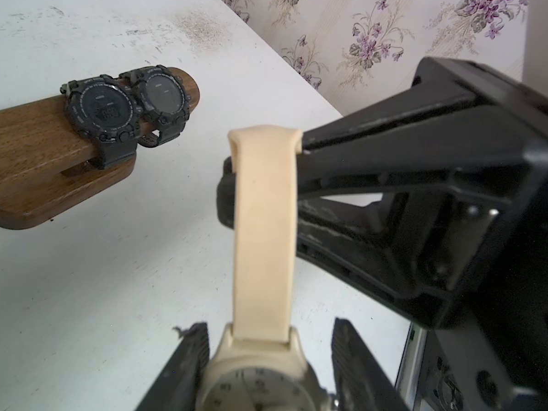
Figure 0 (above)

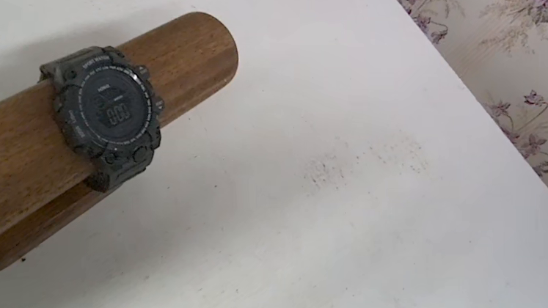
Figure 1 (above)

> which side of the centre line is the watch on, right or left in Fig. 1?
left
